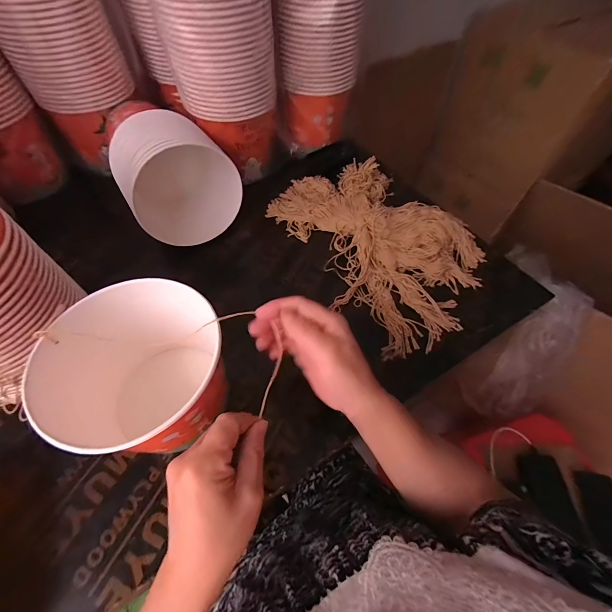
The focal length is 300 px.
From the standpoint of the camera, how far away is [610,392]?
0.68 metres

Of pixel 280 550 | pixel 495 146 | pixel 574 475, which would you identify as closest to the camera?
pixel 280 550

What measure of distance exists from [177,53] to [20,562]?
0.64 metres

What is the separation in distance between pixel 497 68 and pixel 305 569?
4.175 feet

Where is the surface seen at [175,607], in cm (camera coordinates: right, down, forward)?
(-8.9, 20.4, 20.6)

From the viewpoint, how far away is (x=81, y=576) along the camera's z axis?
0.945 feet

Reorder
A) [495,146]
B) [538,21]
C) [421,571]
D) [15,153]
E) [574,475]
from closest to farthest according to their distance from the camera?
[421,571], [15,153], [574,475], [538,21], [495,146]

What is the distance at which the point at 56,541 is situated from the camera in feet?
1.00

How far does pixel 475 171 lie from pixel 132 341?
1.30 metres

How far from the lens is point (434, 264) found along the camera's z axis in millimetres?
492

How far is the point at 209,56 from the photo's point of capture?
44.2cm

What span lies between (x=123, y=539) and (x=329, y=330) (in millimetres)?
299

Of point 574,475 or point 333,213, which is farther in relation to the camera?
point 574,475

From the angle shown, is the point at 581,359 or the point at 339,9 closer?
the point at 339,9

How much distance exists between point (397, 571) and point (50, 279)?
461 millimetres

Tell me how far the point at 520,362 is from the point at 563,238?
19.70 inches

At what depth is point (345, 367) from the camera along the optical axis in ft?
0.90

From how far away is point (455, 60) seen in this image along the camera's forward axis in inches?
42.50

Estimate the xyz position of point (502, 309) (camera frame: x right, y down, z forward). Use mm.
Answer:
(385, 6, 598)

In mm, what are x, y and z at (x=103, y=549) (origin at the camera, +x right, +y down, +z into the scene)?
(-201, 241, 303)

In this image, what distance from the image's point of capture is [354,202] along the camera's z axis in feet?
1.81

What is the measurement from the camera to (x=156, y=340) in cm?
38.5

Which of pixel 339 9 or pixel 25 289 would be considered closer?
pixel 25 289
